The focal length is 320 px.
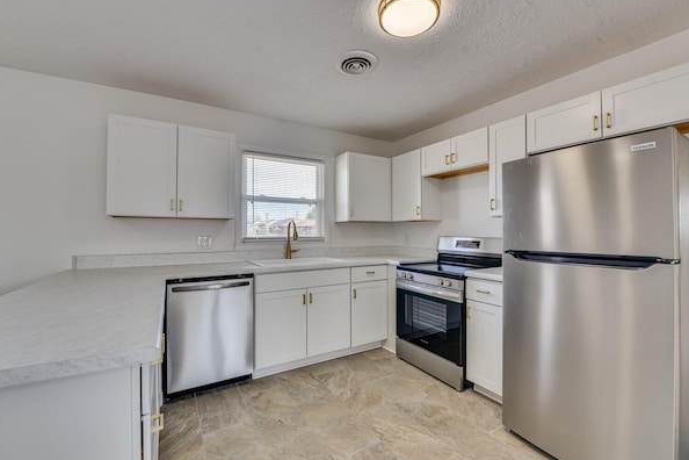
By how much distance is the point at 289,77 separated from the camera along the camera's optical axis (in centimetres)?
249

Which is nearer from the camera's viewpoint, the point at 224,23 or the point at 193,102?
the point at 224,23

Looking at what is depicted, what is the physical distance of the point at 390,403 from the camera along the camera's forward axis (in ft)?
7.55

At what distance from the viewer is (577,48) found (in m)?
2.09

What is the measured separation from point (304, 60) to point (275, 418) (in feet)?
8.06

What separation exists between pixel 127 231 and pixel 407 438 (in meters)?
2.67

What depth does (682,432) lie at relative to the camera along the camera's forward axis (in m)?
1.37

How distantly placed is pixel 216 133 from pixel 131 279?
140cm

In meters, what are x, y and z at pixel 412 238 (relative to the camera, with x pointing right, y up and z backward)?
(0.83, -0.11, -3.90)

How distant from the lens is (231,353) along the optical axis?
8.25ft

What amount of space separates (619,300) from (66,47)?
3491mm

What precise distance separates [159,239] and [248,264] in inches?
31.5

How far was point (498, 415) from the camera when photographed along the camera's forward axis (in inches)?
84.6

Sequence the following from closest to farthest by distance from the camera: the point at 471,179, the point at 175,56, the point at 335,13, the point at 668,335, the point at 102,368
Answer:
the point at 102,368
the point at 668,335
the point at 335,13
the point at 175,56
the point at 471,179

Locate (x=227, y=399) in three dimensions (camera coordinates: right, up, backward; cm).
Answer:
(-87, -127, -238)

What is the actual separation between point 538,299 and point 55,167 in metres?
3.50

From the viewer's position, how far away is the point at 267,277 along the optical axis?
267 cm

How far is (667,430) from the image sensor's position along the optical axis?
4.36ft

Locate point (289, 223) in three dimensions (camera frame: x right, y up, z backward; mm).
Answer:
(-586, 67, -3421)

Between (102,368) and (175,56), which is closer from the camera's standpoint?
(102,368)

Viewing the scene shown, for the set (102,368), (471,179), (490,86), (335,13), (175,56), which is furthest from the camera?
(471,179)

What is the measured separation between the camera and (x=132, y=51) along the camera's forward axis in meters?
2.15
